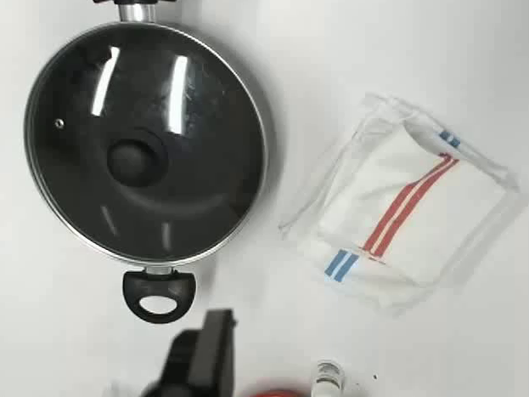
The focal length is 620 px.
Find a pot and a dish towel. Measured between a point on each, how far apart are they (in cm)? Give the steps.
Pot: at (187, 160), depth ≈ 70.0 cm
Dish towel: at (413, 204), depth ≈ 67.6 cm
Gap in the image plane ≈ 25.5 cm
Depth gap = 70.0 - 67.6 = 2.4 cm
Total distance = √(gap in the image plane² + depth gap²) = √(25.5² + 2.4²) = 25.6 cm
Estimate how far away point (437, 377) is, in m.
0.807
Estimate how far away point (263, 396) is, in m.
0.824
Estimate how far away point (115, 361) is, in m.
0.865
